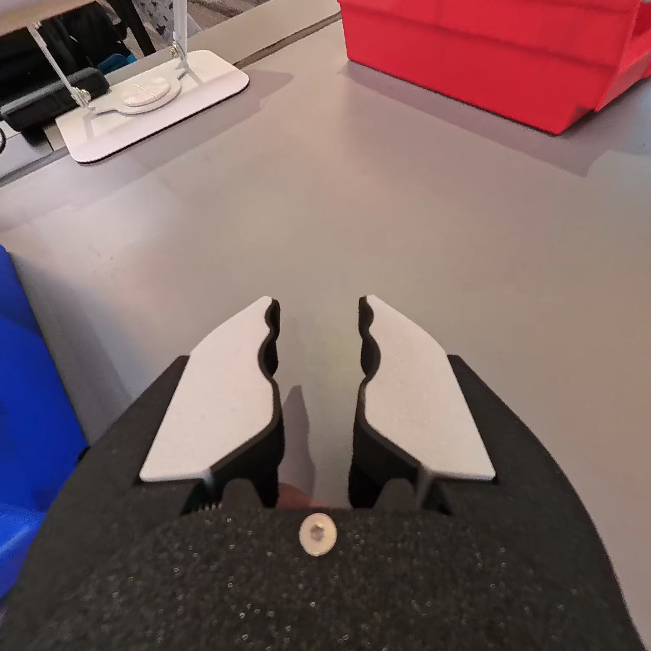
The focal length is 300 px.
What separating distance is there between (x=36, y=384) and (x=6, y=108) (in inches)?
17.01

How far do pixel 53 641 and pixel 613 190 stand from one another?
1.081 ft

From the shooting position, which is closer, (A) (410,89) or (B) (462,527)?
(B) (462,527)

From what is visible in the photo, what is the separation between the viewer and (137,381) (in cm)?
19.5

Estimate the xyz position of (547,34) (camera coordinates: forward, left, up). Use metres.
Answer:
(0.210, -0.153, 0.202)

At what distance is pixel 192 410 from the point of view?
0.245ft

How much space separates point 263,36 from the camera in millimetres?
437

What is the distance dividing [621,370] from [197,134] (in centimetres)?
41.5

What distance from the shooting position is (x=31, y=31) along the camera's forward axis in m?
0.25

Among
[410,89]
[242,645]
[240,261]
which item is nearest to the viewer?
[242,645]

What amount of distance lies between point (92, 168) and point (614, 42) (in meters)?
0.45

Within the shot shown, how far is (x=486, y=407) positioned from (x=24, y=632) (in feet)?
0.30

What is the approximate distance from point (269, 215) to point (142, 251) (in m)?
0.11

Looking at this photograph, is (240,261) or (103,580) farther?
(240,261)

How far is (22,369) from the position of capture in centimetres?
16.6

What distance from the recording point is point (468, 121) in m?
0.28

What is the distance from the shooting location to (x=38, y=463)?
5.17 inches

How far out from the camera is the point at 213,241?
0.25m

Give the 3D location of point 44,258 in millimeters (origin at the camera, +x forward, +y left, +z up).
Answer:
(265, 248, 60)

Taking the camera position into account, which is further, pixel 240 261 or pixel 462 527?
pixel 240 261

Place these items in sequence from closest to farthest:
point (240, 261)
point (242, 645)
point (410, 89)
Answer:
point (242, 645)
point (240, 261)
point (410, 89)

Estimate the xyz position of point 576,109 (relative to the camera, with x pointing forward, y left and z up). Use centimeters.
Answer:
(23.1, -19.1, 16.4)

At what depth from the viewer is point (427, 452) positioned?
66 millimetres
